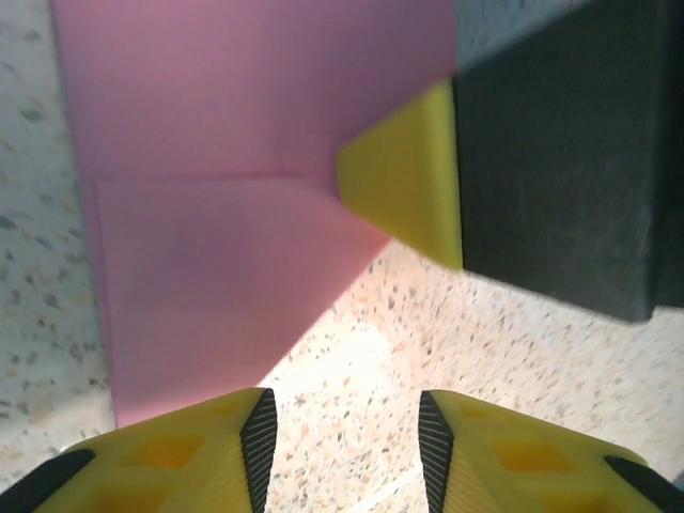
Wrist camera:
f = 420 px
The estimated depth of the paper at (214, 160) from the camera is 11.9 centimeters.
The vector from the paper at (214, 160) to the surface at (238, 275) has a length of 3.4 centimeters.
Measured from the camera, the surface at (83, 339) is 10.9 centimeters away.
